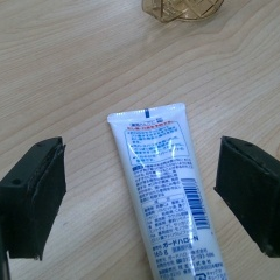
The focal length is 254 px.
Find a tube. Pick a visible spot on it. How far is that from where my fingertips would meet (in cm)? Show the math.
Where the fingertips would meet: pixel (137, 157), depth ≈ 11.4 cm
Tube: pixel (166, 192), depth ≈ 15.4 cm
Ahead = object depth - fingertip depth = 15.4 - 11.4 = 4.0 cm
Right of the fingertips ≈ 2.1 cm
Down from the fingertips ≈ 2.5 cm
Total distance = √(ahead² + right² + down²) = √(4.0² + 2.1² + 2.5²) = 5.2 cm
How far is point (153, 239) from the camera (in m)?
0.149
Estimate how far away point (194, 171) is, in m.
0.166
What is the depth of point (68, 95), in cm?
21.5
